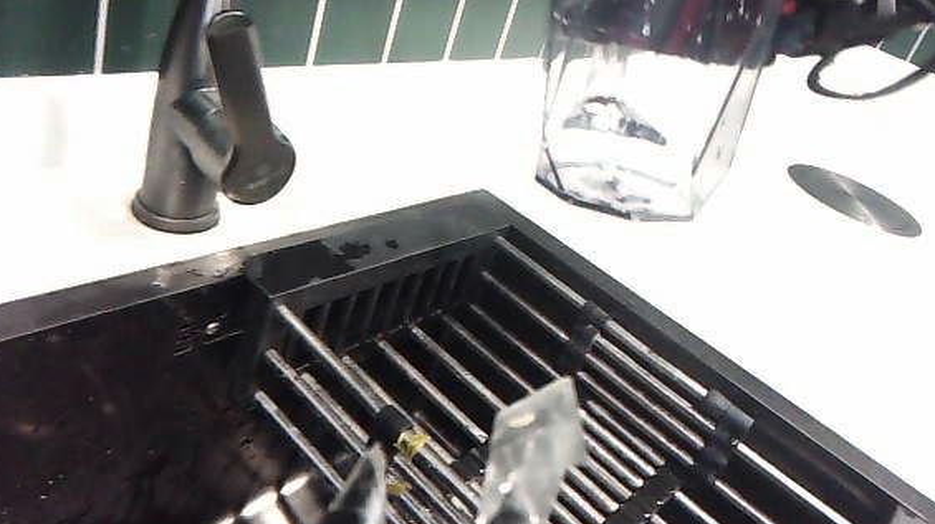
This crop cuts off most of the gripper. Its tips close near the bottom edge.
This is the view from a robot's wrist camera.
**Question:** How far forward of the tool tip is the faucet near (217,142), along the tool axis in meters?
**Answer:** Around 0.273m forward.

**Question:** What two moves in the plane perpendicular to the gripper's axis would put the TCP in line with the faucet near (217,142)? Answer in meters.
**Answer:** It's 0.136m to the left and 0.077m down.

